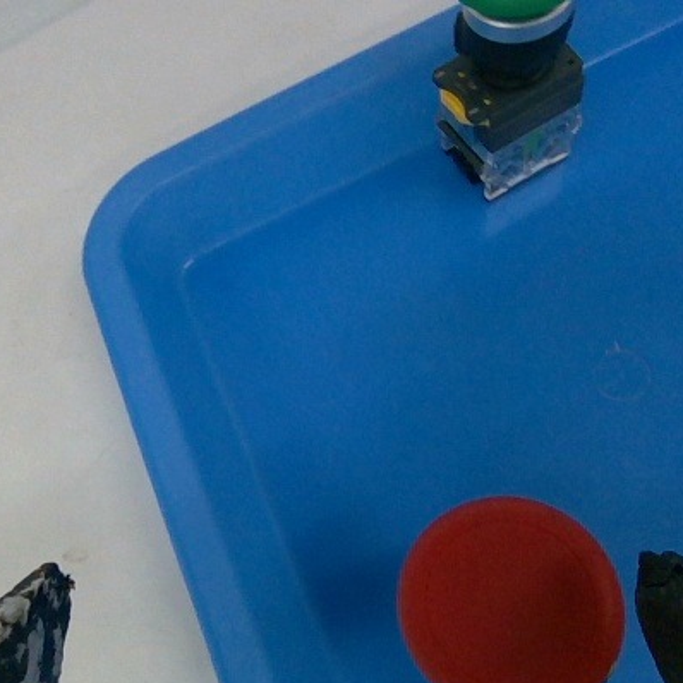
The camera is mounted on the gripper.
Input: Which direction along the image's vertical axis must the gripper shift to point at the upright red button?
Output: It's down.
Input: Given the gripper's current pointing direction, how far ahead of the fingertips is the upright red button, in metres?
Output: The upright red button: 0.008 metres.
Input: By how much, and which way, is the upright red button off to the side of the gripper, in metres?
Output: Roughly 0.026 metres to the right for the upright red button.
